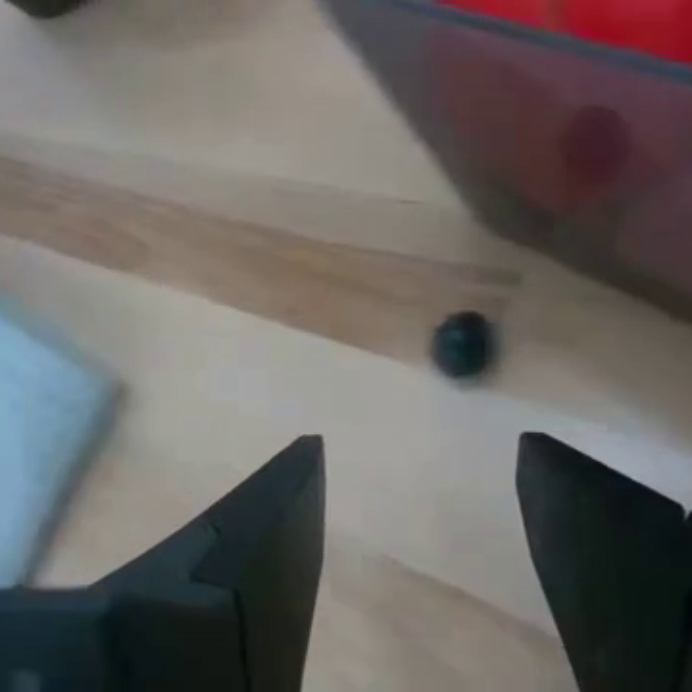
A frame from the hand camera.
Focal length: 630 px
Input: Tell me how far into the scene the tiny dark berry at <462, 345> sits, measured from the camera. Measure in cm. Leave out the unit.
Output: 15.1
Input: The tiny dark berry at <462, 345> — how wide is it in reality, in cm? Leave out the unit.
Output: 1.6
